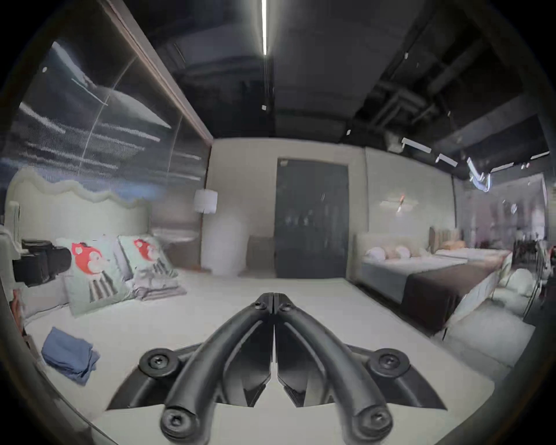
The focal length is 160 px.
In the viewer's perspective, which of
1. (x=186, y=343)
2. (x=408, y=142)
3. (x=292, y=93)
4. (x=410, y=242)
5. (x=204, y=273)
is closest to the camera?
(x=186, y=343)

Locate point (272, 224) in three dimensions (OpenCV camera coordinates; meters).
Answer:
(-0.110, 0.027, 2.973)

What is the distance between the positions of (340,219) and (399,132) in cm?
293.4

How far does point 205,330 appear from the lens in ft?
1.731

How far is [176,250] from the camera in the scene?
2.029 m

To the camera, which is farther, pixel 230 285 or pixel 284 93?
pixel 284 93

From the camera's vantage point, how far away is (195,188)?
8.515 ft

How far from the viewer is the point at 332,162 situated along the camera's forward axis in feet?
9.996

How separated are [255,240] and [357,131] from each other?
3.273 m

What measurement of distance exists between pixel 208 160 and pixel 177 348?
3.314m

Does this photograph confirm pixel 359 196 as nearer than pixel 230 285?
No

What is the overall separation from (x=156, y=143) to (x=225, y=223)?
184.1cm

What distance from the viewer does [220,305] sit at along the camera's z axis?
0.789 metres

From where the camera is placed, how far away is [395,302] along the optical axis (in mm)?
1544

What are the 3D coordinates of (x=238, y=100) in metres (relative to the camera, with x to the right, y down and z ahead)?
(-0.892, -2.775, 3.001)

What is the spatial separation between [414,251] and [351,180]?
1.920m

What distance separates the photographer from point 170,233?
6.212ft

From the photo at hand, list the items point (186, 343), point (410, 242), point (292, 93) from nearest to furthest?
point (186, 343) < point (292, 93) < point (410, 242)

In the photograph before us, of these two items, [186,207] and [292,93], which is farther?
[186,207]

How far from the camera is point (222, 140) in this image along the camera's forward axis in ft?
9.976

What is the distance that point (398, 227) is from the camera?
9.782ft

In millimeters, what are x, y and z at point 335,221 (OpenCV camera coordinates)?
(1086, -32, 3002)

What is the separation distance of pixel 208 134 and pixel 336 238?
3.154m
